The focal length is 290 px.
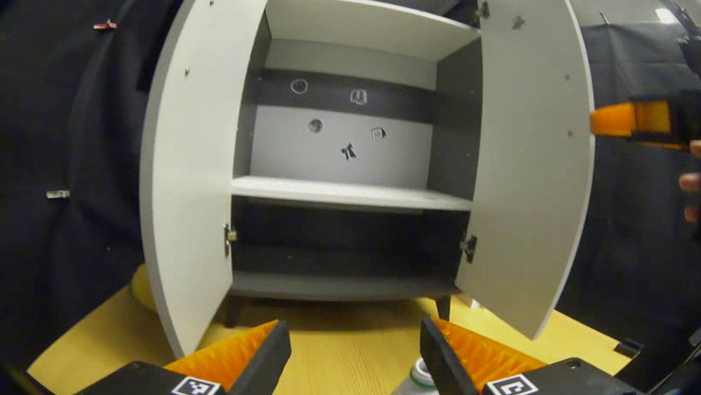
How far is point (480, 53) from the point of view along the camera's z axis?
0.50m

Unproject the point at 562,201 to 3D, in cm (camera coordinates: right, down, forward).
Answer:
(29.1, 0.8, 30.6)

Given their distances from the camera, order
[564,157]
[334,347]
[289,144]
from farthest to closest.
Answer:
[289,144] > [334,347] > [564,157]

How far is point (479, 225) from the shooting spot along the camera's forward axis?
0.49 meters

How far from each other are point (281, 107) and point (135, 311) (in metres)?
0.65

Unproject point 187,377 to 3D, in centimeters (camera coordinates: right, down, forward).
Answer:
(-6.0, 7.5, 6.9)

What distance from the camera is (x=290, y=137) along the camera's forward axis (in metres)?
0.67

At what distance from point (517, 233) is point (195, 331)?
0.49m

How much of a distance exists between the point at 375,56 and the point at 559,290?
0.74m

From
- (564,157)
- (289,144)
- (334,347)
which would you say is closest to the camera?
(564,157)

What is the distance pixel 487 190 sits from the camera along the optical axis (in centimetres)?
47.6

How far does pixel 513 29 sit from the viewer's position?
0.37 meters

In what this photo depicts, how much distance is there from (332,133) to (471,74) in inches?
14.94

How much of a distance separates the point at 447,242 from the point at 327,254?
29.0 cm

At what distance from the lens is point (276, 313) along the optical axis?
1.890 ft

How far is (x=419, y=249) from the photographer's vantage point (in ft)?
2.38

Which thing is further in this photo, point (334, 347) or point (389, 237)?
point (389, 237)

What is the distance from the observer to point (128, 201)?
709mm

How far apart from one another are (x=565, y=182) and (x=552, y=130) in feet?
0.29

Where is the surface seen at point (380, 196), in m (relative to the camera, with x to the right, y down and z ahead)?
(0.053, -0.002, 0.498)

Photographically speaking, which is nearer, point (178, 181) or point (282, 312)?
point (178, 181)

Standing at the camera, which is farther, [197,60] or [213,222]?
[213,222]

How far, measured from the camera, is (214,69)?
27.8 centimetres
